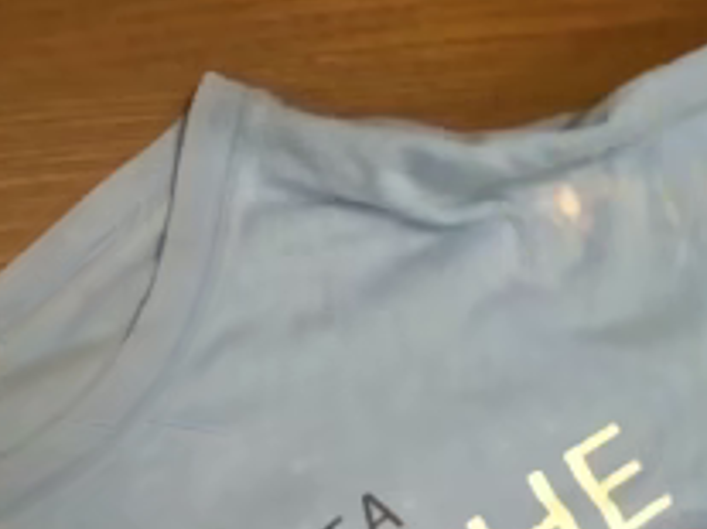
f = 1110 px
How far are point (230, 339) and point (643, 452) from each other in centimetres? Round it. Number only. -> 14
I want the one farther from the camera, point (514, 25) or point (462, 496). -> point (514, 25)
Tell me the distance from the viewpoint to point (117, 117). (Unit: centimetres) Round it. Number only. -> 35
